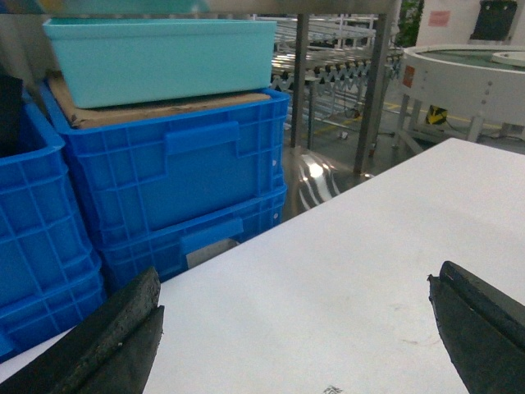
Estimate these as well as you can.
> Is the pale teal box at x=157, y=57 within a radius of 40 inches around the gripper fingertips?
yep
